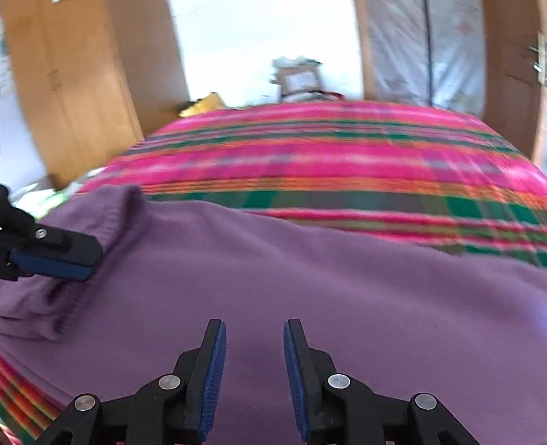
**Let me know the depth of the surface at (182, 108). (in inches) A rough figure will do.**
It's about 56 inches away.

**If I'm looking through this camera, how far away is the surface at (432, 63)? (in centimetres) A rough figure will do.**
It's 134 centimetres away.

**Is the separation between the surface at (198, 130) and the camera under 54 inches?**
yes

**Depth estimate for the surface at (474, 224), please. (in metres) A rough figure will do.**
The camera is 0.20 metres from the surface at (474, 224).

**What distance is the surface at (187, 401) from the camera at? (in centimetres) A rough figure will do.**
That's 7 centimetres.

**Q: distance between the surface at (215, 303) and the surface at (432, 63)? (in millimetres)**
It's about 1866 millimetres.

